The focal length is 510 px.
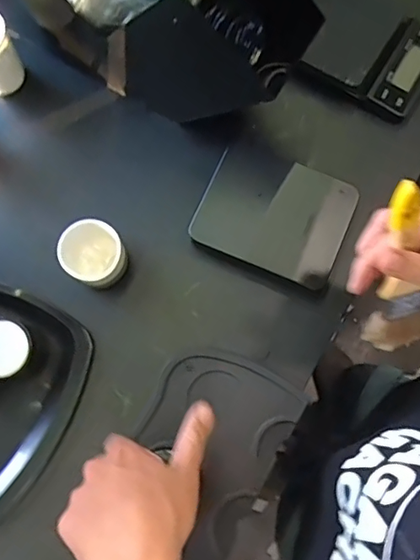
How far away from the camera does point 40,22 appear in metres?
0.612

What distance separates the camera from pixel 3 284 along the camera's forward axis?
0.589 meters

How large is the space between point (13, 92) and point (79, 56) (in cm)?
10.2

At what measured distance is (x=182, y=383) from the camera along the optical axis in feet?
1.790

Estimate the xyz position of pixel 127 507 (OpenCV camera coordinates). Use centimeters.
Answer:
(-5.5, 15.2, 34.4)

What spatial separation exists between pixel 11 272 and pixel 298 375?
0.348m

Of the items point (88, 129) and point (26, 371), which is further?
point (88, 129)

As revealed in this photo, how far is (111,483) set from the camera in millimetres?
366

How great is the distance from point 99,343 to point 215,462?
177 mm

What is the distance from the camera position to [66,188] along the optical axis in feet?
2.101

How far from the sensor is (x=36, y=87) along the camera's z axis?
64.3 centimetres

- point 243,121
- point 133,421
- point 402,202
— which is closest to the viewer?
point 402,202

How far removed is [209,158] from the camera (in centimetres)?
59.9

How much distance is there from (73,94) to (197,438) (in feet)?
1.488

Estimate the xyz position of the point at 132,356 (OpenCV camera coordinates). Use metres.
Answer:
(-0.084, 0.083, 0.556)

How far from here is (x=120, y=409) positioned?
54.3 centimetres

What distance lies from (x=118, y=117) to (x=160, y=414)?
35.9 cm

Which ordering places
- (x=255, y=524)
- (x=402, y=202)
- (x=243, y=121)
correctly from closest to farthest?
1. (x=402, y=202)
2. (x=243, y=121)
3. (x=255, y=524)

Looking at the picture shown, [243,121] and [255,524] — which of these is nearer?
[243,121]

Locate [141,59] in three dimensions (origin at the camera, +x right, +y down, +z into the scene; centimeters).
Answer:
(-7.9, -25.4, 59.0)

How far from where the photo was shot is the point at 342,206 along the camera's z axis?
0.560 metres

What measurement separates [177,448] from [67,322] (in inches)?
8.67
